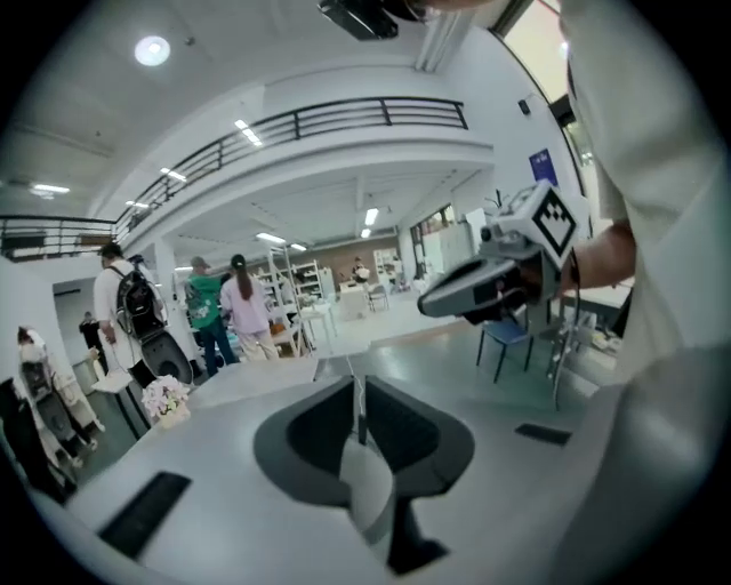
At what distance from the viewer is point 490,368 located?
4.631 feet

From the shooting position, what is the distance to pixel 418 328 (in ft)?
10.224

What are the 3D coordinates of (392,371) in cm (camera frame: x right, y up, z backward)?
(32.6, -89.8, -181.7)

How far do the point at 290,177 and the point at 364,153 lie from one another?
928mm

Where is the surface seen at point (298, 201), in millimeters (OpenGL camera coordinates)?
(-1209, 1700, -2888)

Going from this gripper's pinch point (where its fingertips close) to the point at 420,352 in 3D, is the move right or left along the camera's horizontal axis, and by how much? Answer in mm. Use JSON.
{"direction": "right", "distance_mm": 734}

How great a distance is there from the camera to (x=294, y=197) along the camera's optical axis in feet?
8.772

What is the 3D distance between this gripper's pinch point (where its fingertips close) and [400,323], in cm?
361.4

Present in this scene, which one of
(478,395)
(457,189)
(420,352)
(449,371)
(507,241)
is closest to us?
(507,241)

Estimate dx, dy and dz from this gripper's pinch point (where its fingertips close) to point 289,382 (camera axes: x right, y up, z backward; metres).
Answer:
(-0.330, -0.340, -0.556)

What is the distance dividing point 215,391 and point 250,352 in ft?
4.087

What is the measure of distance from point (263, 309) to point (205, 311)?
0.865 meters

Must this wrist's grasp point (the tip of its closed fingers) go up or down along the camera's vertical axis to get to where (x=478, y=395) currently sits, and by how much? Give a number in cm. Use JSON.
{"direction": "down", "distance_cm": 83.3}

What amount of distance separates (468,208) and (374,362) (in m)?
3.127

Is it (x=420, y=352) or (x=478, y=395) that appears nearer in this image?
(x=478, y=395)

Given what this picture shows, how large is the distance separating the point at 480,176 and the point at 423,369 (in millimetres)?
3050

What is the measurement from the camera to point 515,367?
4.208 feet

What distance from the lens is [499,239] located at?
15.4 centimetres

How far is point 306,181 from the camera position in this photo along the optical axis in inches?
74.64

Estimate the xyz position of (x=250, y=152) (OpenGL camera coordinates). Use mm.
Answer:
(-1626, 2024, -1800)

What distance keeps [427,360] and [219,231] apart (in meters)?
4.465

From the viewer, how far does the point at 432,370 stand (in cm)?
169.1

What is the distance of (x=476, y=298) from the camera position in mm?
141

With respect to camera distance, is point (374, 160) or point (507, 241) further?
point (374, 160)

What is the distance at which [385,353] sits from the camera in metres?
2.251

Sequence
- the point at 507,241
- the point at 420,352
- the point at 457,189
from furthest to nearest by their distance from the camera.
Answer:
the point at 457,189 > the point at 420,352 > the point at 507,241
